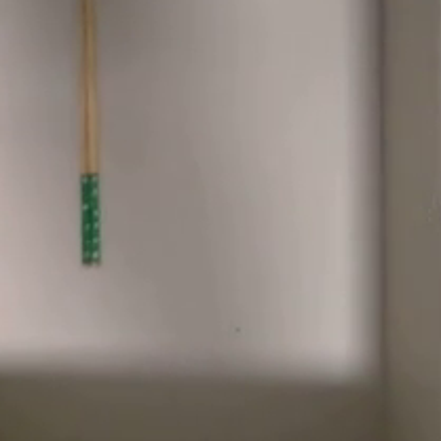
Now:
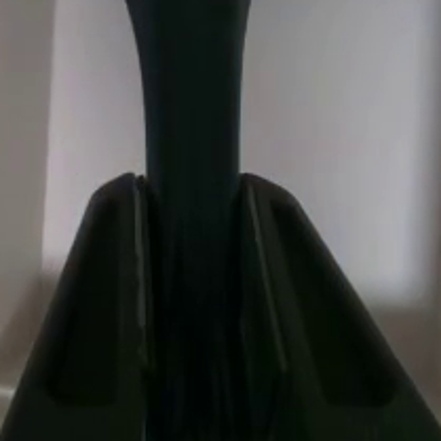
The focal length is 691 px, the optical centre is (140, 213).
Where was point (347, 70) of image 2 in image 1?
[278, 147]
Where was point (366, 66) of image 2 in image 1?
[297, 142]
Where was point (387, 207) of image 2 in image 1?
[326, 282]
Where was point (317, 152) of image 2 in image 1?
[254, 229]
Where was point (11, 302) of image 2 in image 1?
out of view
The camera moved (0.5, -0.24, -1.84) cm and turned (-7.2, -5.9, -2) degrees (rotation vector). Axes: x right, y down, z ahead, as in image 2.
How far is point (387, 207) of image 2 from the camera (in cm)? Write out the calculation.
Same point in image 1: (326, 282)
Lens distortion: small
With the camera's turn undone = (326, 282) rotated by (7.2, 5.9, 2) degrees = (403, 204)
Disparity in x = 403 − 387 = 16 px
Pixels from centre = 403 − 140 = 263 px
Depth = (focal length × move right − pixels from centre × move ahead) / disparity = (691 × 0.5 − 263 × (-1.84)) / 16 = (345.5 − (-483.92)) / 16 = 829.42 / 16 = 51.8 cm
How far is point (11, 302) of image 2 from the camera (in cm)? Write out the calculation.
Same point in image 1: out of view, so can't triangulate
Depth by eye ≈ 49.6 cm
